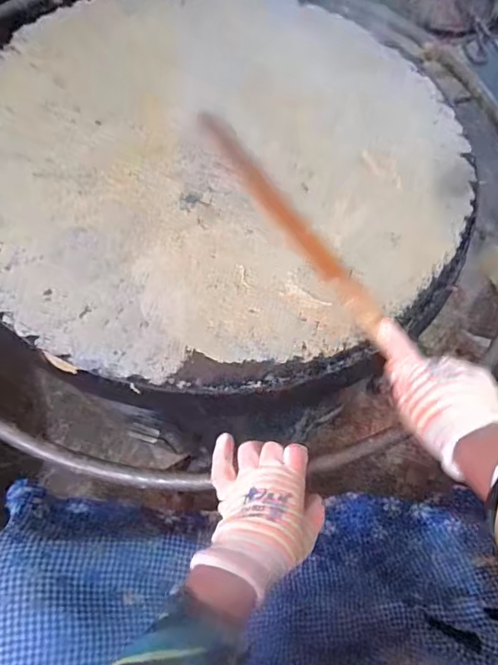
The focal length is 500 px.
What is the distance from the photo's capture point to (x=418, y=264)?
553mm

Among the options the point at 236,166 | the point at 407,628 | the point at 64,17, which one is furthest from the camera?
the point at 64,17

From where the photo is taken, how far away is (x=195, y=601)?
1.233 feet

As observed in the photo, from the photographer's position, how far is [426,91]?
2.218 ft

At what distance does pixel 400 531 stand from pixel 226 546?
0.35 m

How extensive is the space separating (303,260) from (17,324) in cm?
29.7

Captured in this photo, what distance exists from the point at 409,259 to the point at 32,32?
555 millimetres

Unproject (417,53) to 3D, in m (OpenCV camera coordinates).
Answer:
(0.248, -0.405, 0.736)

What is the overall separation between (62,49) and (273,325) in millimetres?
460

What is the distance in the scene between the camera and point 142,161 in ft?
1.97

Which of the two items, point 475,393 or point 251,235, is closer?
point 475,393

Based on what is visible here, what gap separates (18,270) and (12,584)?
31.0 centimetres

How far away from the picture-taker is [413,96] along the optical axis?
67.0cm

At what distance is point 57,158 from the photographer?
1.970ft

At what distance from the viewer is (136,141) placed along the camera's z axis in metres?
0.61

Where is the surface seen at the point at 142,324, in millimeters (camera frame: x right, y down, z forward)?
(-106, -7, 508)

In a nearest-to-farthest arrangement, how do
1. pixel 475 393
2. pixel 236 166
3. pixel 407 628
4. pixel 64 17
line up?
1. pixel 475 393
2. pixel 407 628
3. pixel 236 166
4. pixel 64 17

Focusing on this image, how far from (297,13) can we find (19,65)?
389 millimetres

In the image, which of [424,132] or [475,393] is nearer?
[475,393]

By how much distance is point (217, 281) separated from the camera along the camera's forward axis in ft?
1.74

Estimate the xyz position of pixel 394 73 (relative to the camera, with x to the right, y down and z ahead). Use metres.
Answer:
(0.202, -0.354, 0.693)

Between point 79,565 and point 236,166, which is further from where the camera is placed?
point 236,166

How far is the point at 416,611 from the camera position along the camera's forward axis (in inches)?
19.78
